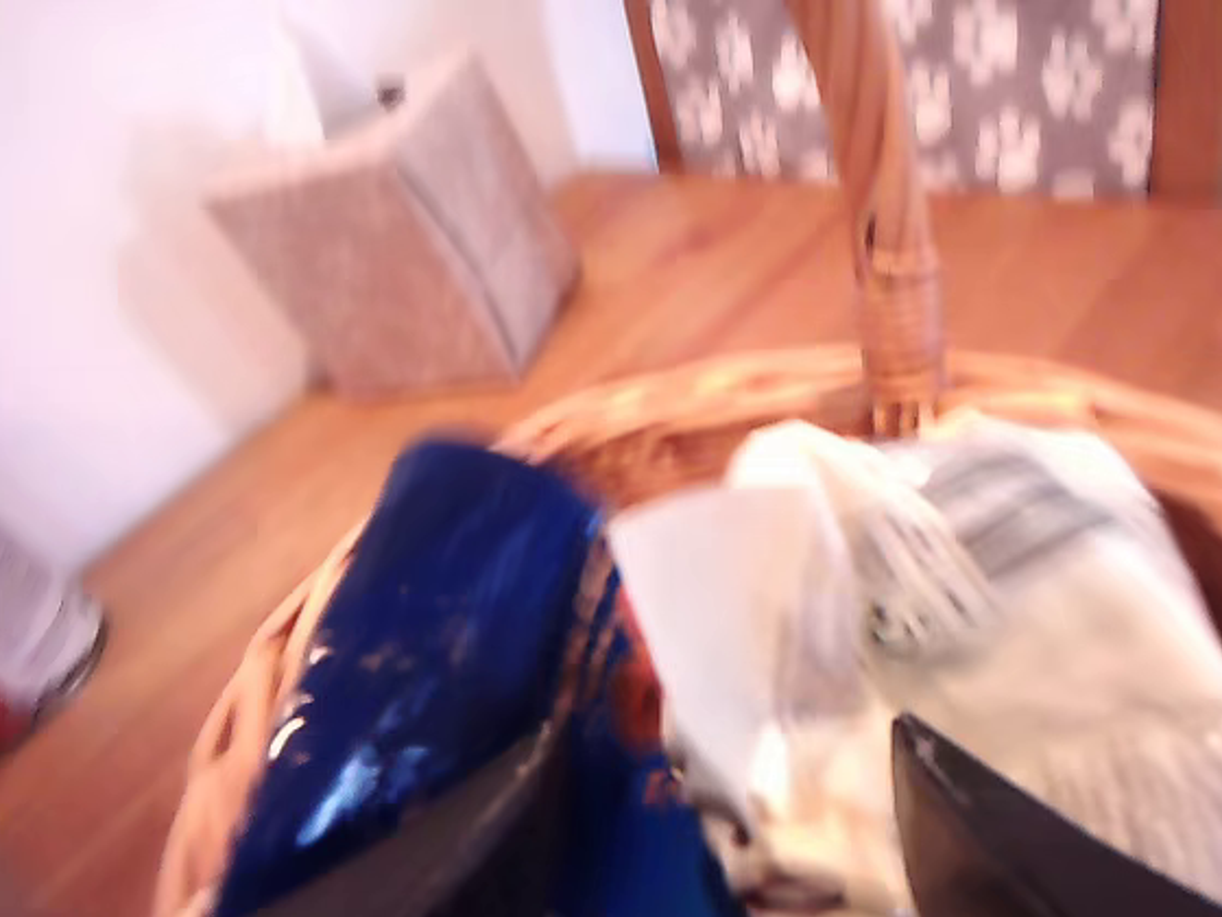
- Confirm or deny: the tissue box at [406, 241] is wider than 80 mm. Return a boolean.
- True
